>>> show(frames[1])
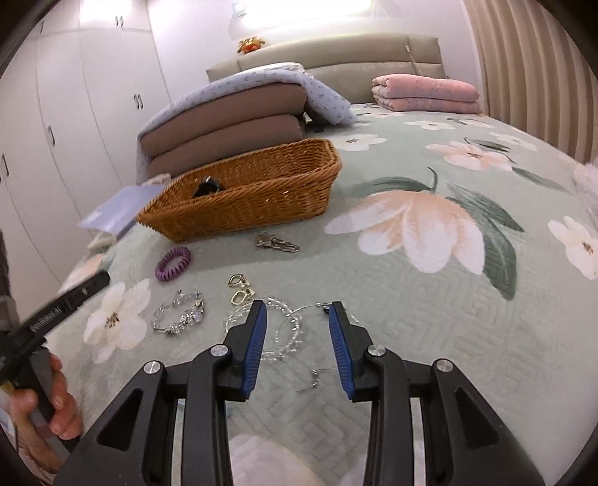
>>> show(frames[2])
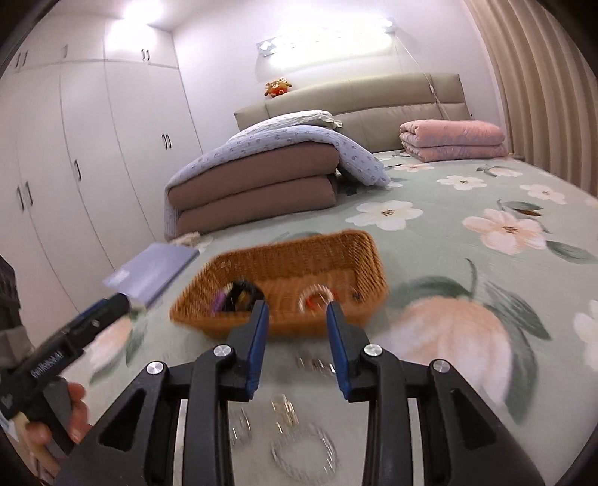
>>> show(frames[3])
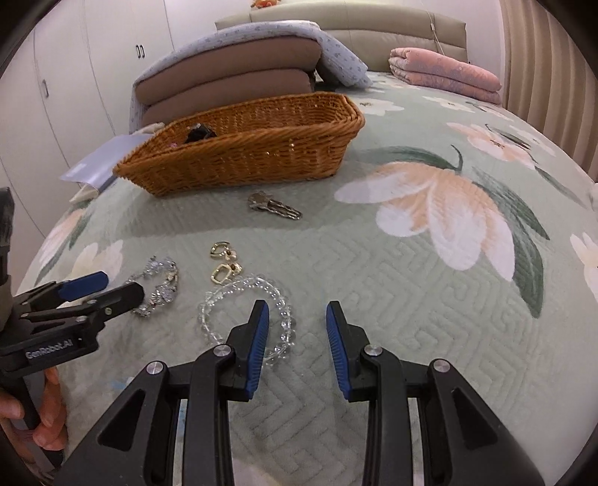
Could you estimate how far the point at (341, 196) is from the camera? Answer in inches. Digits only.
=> 7.9
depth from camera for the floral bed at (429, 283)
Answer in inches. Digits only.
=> 5.2
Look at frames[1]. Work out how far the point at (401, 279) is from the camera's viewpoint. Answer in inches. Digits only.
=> 7.0
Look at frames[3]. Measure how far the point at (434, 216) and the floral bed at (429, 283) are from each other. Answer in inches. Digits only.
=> 2.8
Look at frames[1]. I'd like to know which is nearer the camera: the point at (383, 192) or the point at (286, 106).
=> point at (383, 192)
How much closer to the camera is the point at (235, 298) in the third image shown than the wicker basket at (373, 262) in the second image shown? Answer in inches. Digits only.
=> 5.3
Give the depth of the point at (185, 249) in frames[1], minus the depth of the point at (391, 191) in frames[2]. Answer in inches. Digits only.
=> -17.0
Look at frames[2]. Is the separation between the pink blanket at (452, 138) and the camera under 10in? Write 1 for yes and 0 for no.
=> 0
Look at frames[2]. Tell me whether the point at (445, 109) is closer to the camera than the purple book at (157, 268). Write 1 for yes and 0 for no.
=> 0
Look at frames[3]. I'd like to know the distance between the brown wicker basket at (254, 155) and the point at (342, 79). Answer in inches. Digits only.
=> 24.8
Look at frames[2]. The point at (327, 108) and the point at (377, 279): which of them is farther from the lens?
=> point at (327, 108)
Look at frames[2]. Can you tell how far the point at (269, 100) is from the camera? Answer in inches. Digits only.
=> 60.9
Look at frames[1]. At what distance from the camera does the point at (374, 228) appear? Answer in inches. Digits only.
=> 9.3
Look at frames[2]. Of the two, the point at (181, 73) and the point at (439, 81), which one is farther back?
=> point at (181, 73)
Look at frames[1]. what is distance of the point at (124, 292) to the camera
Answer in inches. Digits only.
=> 9.8
